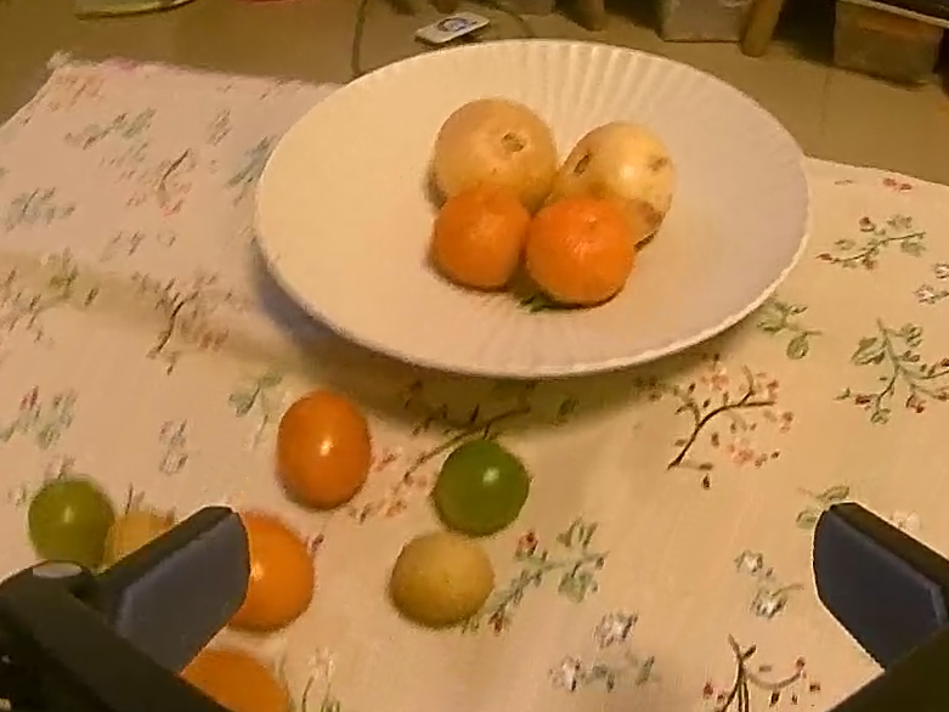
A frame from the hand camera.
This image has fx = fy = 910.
Query: 2 centimetres: is the small orange fruit at (575, 250) wider than that?
Result: Yes.
Query: Distance from the green fruit at (480, 491) to the white plate at (345, 212)? A rough figure will do.
Result: 14 centimetres.
Query: Distance of the white plate at (345, 212) from the lens? A rough figure will do.
Result: 35 centimetres.
